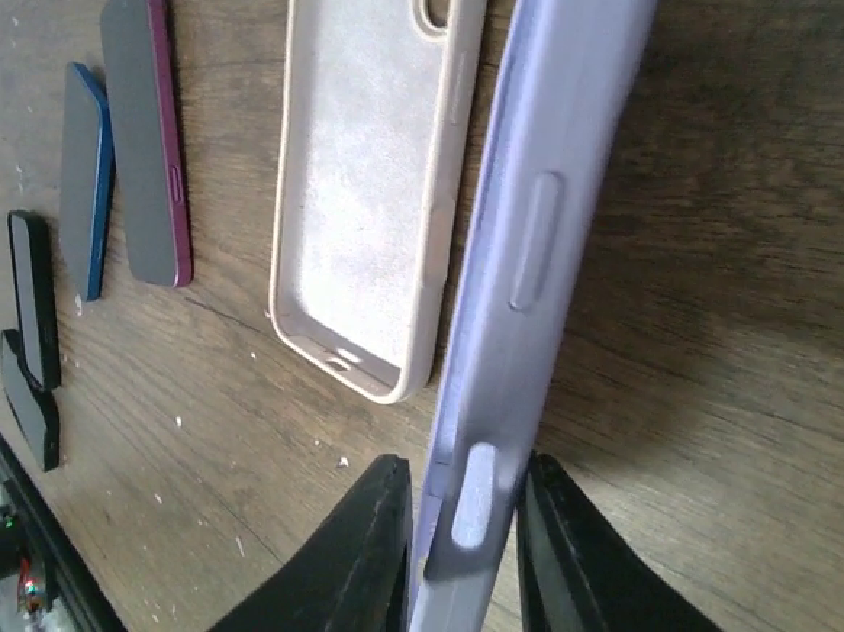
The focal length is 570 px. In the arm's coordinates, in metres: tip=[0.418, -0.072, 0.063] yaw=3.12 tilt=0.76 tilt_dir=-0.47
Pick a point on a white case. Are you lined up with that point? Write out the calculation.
White case: pixel (379, 81)
Where the gripper would land, going straight down: (607, 406)
Error right in the picture ≈ -0.075 m
Error up in the picture ≈ 0.084 m
Picture right, in the arm's axes = (cos(yaw), sin(yaw)) = (cos(3.12), sin(3.12)) = (-1.000, 0.022)
Picture up, in the arm's axes = (-sin(yaw), cos(yaw)) = (-0.022, -1.000)
Move = error right × picture right + error up × picture up = -0.075 × (-1.000, 0.022) + 0.084 × (-0.022, -1.000) = (0.073, -0.086) m
New position = tip + move = (0.418, -0.072) + (0.073, -0.086) = (0.491, -0.158) m
Distance to move = √(0.073² + (-0.086)²) = 0.113 m
Lined up (within 0.02 m)? 0.113 ≥ 0.02, so no
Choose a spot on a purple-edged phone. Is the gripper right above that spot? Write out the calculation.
Purple-edged phone: pixel (134, 34)
Where the gripper would land, going straight down: (607, 406)
Error right in the picture ≈ -0.246 m
Error up in the picture ≈ 0.131 m
Picture right, in the arm's axes = (cos(yaw), sin(yaw)) = (cos(3.12), sin(3.12)) = (-1.000, 0.022)
Picture up, in the arm's axes = (-sin(yaw), cos(yaw)) = (-0.022, -1.000)
Move = error right × picture right + error up × picture up = -0.246 × (-1.000, 0.022) + 0.131 × (-0.022, -1.000) = (0.243, -0.136) m
New position = tip + move = (0.418, -0.072) + (0.243, -0.136) = (0.661, -0.208) m
Distance to move = √(0.243² + (-0.136)²) = 0.278 m
Lined up (within 0.02 m)? 0.278 ≥ 0.02, so no
